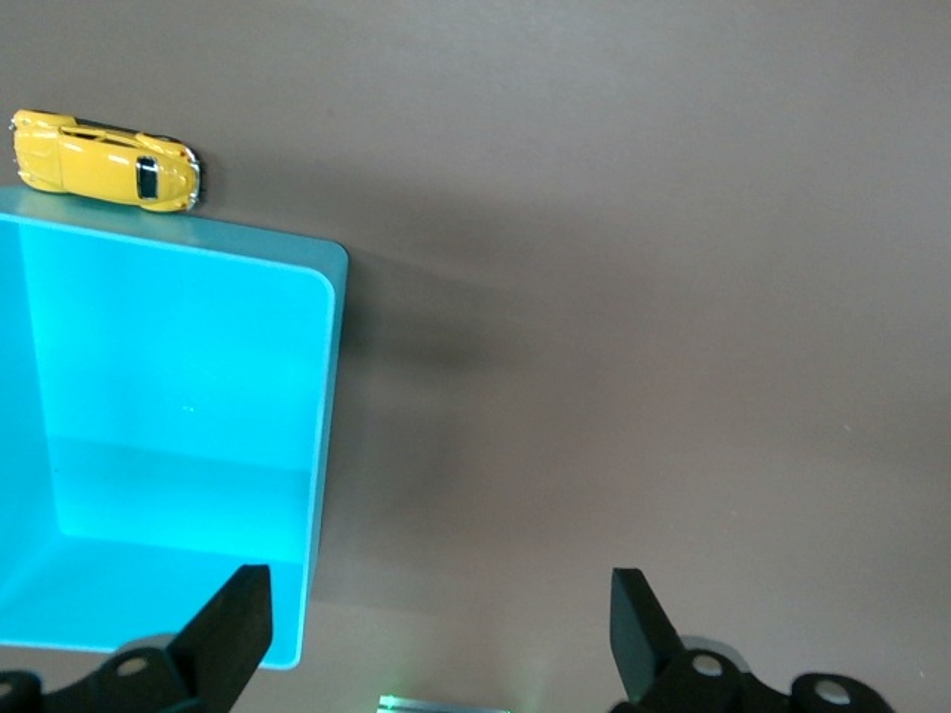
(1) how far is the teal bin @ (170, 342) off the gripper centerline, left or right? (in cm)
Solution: About 22.2 centimeters left, I think.
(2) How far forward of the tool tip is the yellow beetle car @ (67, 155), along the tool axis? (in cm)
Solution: 19.4 centimeters from the fingertips.
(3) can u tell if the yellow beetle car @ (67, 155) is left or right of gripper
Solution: The yellow beetle car @ (67, 155)? left.
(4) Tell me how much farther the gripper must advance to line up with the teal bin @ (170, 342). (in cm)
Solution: Roughly 27.0 centimeters ahead of the tips.
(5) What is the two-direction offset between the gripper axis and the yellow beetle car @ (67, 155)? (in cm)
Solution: You'd move 23.8 centimeters left and 17.1 centimeters up.
